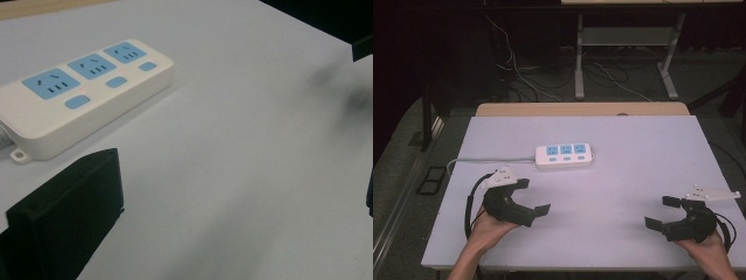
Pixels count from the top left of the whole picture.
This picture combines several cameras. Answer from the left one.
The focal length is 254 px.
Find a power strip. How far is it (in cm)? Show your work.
Location: (76, 93)
Endpoints: (5, 129), (172, 67)
Span in the image = √((172 - 5)² + (129 - 67)²) = 178 px
True span ≈ 16.0 cm
Depth = focal length · true span / span in the image = 254 · 16.0 / 178 = 22.8 cm
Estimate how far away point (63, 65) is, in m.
0.241
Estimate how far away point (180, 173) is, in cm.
22.4
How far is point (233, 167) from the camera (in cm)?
24.2
